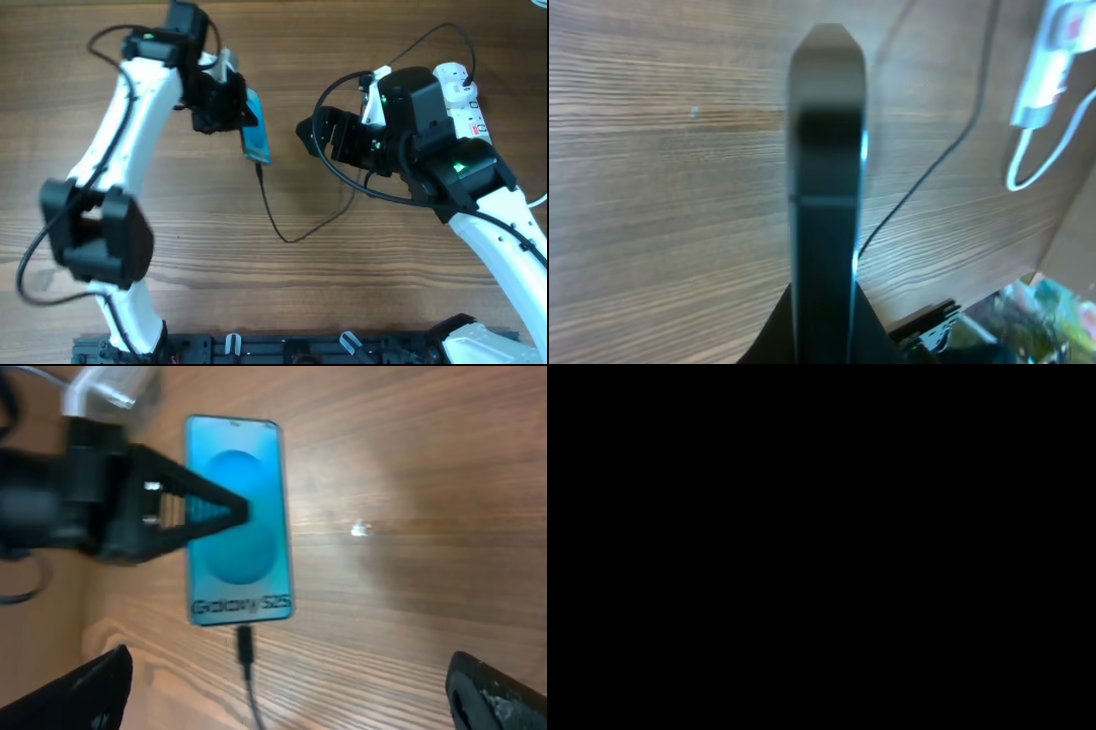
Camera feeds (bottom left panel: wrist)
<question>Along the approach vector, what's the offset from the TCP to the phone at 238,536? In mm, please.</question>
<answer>around 138 millimeters</answer>
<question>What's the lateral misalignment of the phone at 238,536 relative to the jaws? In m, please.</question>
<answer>0.035 meters to the left</answer>
